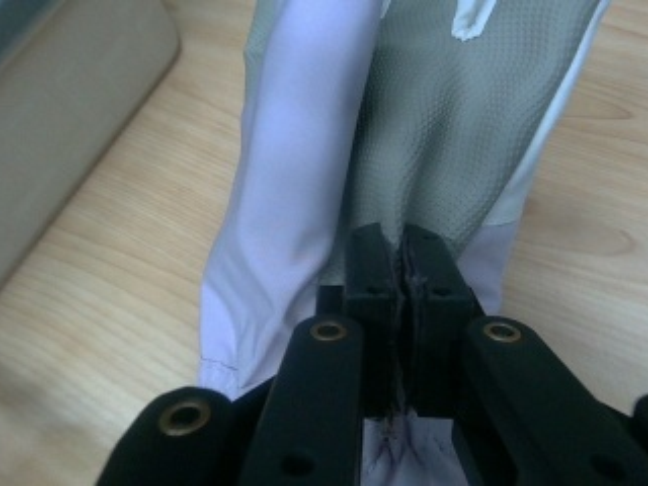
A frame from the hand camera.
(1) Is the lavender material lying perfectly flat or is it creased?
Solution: Creased
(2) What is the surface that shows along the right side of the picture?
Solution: A light wood-grain surface
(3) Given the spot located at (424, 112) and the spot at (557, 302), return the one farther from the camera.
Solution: The spot at (557, 302).
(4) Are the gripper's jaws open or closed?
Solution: Closed
